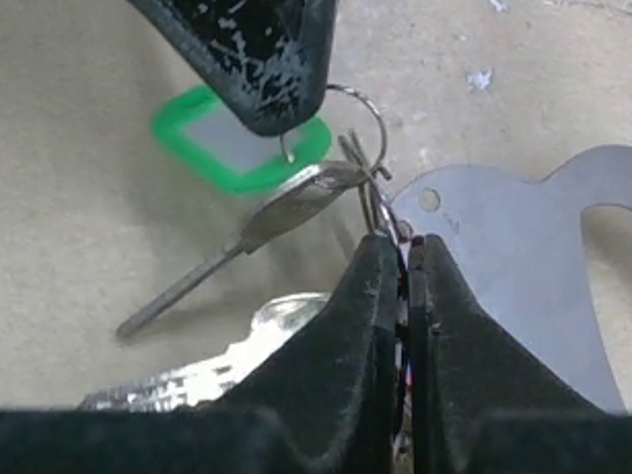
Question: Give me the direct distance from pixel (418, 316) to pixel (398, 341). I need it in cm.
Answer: 0.5 cm.

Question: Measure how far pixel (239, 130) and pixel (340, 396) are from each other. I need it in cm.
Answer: 9.7 cm.

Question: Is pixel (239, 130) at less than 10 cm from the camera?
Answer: Nope.

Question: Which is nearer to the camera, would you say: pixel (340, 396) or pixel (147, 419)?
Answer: Pixel (147, 419).

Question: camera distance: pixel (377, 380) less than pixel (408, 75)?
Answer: Yep.

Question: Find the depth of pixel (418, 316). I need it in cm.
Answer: 10.5 cm.

